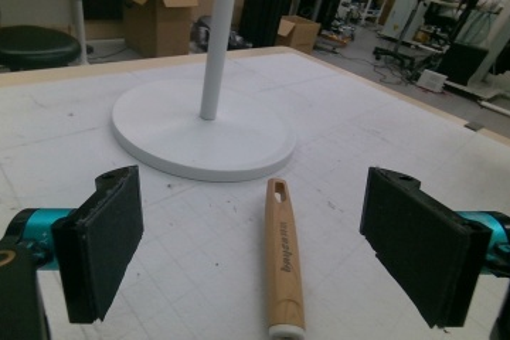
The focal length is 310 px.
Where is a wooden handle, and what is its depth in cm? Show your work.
Location: (284, 272)
Edges: (266, 255), (297, 254)
Span in pixels = √((297 - 266)² + (255 - 254)²) = 31 px
Physical span ≈ 2.0 cm
Distance = focal length · physical span / span in pixels = 310 · 2.0 / 31 = 20.0 cm
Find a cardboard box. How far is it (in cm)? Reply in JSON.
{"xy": [156, 21], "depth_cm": 207.6}
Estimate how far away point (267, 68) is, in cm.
57.0
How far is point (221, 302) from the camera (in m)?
0.19
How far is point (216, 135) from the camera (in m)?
0.33
